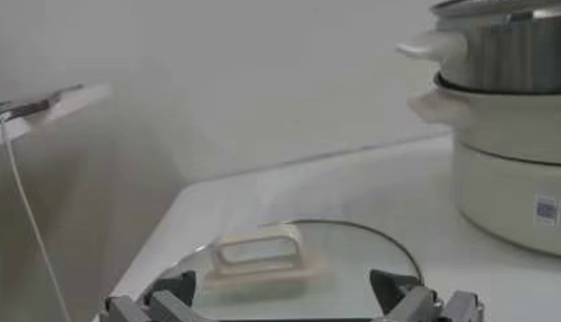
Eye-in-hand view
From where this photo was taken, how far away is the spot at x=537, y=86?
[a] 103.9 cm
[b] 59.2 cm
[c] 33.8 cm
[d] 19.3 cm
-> c
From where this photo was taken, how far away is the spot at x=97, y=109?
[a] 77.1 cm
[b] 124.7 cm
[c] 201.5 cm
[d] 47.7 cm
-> a
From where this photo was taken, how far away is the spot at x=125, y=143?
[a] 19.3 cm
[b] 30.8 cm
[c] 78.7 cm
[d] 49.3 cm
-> c
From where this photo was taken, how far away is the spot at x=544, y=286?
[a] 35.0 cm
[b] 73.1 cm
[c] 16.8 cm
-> a
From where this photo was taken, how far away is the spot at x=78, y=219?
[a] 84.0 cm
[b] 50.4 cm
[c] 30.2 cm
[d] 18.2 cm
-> a
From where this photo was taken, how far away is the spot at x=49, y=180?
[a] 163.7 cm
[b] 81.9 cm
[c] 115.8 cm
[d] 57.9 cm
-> b
